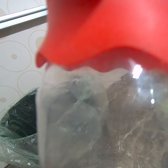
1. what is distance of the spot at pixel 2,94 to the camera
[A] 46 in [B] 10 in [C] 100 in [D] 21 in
D
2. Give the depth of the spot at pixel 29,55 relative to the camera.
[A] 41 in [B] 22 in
B
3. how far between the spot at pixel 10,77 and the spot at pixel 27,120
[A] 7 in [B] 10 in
B
